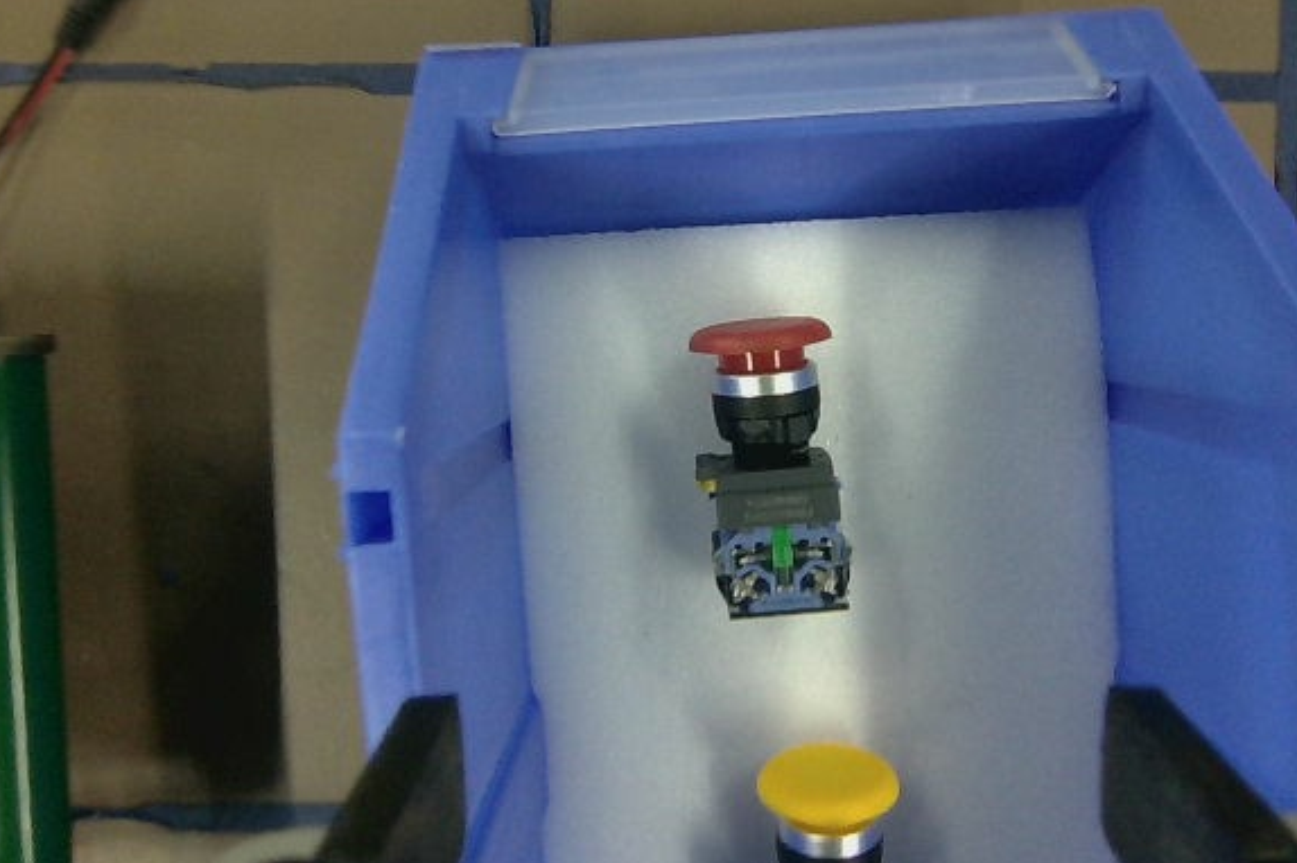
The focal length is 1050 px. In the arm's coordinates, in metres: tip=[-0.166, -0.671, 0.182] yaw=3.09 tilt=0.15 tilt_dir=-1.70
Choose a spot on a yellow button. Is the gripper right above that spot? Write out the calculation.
Yellow button: at (832, 789)
Where the gripper would land: (740, 572)
Offset right in the picture: about 0.025 m
Offset up in the picture: about -0.065 m
Picture right, in the arm's axes = (cos(yaw), sin(yaw)) = (cos(3.09), sin(3.09)) = (-0.999, 0.052)
Picture up, in the arm's axes = (-sin(yaw), cos(yaw)) = (-0.052, -0.999)
Move = offset right * picture right + offset up * picture up = 0.025 * (-0.999, 0.052) + (-0.065) * (-0.052, -0.999) = (-0.022, 0.066) m
Target = tip + move = (-0.166, -0.671) + (-0.022, 0.066) = (-0.188, -0.605) m
Distance to move = sqrt((-0.022)^2 + 0.066^2) = 0.070 m
Lined up (within 0.02 m)? 0.070 >= 0.02, so no
